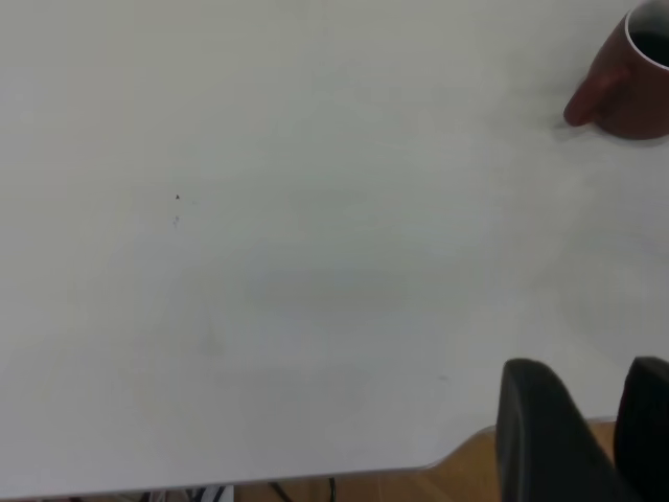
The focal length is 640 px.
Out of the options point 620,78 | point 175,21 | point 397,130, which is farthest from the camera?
point 175,21

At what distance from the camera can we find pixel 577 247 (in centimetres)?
52.3

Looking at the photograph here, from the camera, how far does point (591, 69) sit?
1.829 feet

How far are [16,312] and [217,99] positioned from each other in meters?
0.25

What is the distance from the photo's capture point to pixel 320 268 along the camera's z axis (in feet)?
1.70

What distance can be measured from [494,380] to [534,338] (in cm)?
4.7

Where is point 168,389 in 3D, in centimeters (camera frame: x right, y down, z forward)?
(-12.9, 9.8, 47.9)

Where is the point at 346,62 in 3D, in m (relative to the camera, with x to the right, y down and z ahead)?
(0.005, -0.186, 0.609)

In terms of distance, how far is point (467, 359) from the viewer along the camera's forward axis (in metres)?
0.48

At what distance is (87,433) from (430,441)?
0.810 ft

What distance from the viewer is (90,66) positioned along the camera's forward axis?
2.006 ft

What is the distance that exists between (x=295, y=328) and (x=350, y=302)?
48 millimetres

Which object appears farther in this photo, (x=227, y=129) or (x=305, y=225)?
(x=227, y=129)

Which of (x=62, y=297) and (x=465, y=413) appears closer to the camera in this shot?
(x=465, y=413)

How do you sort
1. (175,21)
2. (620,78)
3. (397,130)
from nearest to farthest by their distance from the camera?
(620,78)
(397,130)
(175,21)

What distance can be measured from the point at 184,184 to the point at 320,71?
169 mm

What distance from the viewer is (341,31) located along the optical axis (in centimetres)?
62.5

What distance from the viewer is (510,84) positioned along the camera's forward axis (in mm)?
595

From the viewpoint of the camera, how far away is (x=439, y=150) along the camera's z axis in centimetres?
56.6

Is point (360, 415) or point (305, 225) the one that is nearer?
point (360, 415)

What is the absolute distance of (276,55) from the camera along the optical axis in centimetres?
61.3

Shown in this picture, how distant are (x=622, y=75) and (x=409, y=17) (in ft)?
0.71

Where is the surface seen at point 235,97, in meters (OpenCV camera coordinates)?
(-0.098, -0.149, 0.593)
